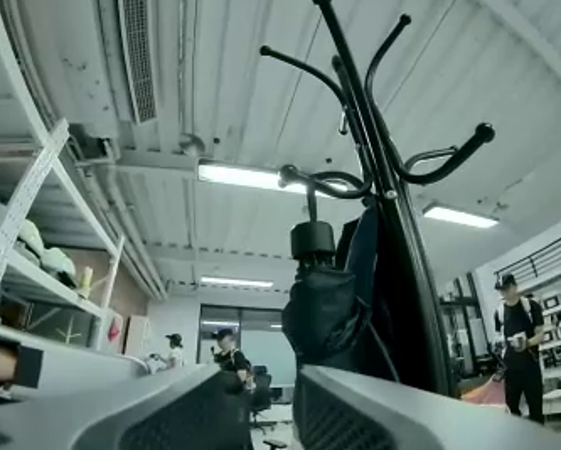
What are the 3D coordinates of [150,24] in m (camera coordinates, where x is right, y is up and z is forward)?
(-0.708, 1.149, 1.140)

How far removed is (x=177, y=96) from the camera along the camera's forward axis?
171.6 centimetres

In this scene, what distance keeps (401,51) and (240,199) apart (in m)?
2.03

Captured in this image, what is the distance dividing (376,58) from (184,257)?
147.35 inches

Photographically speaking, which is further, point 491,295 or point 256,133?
point 491,295

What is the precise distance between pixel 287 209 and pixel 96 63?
2.28 meters

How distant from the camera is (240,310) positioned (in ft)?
14.95

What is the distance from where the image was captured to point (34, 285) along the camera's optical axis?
823mm

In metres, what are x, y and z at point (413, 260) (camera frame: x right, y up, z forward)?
(0.135, -0.034, 0.240)

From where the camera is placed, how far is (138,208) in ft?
9.24

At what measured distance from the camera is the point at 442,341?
0.20 m

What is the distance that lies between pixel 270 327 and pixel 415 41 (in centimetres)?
467.2

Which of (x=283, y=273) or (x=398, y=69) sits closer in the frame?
(x=398, y=69)

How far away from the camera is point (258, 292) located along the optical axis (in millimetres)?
4735

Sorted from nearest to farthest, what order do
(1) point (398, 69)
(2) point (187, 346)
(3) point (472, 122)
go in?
1. (1) point (398, 69)
2. (3) point (472, 122)
3. (2) point (187, 346)

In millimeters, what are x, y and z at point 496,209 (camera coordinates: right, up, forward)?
(2537, 218, 2521)

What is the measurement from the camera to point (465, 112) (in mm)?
1777

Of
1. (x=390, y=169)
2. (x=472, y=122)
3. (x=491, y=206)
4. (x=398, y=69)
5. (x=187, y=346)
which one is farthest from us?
(x=187, y=346)

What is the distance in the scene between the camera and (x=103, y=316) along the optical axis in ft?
4.34

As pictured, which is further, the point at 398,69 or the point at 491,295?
the point at 491,295

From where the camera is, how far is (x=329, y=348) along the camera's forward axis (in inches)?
7.57

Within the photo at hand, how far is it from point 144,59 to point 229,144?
997mm

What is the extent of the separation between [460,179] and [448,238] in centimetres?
115.1
